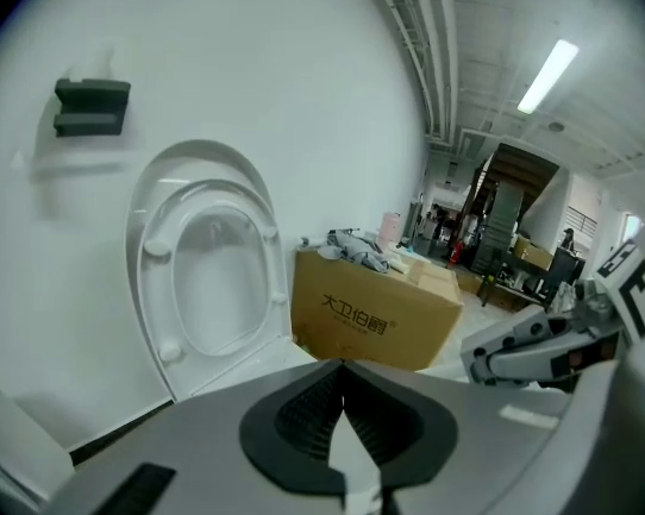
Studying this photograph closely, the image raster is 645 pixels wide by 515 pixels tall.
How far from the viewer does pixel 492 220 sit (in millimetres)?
2346

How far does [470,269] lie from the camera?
2673 mm

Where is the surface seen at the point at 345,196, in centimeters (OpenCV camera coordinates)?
(15.2, -40.9, 117.4)

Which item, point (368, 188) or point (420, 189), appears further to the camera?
point (420, 189)

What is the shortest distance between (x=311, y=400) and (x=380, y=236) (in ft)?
3.71

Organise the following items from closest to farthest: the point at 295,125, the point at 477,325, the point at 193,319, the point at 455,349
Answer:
the point at 193,319
the point at 295,125
the point at 455,349
the point at 477,325

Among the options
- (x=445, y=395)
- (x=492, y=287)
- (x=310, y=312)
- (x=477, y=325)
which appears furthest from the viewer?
(x=492, y=287)

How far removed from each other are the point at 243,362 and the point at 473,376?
513mm

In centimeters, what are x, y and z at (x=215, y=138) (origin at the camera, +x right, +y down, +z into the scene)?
(-32.8, -36.7, 46.3)

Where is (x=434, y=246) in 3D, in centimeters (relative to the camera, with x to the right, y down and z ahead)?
(261.3, -28.3, 375.0)

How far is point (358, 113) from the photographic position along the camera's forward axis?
3.172 ft

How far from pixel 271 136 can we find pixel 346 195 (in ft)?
2.20

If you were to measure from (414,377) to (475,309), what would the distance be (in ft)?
9.40

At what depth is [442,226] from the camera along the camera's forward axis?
4.17 m

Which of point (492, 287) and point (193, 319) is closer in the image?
point (193, 319)

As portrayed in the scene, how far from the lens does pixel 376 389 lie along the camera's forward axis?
64 mm

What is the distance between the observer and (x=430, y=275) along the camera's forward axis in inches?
33.68

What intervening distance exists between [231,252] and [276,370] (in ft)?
1.15

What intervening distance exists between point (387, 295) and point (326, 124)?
874mm

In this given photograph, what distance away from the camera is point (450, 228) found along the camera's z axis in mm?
4053

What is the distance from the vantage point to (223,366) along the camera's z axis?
14.76 inches

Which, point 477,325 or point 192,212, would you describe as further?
point 477,325

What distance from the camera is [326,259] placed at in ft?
2.80
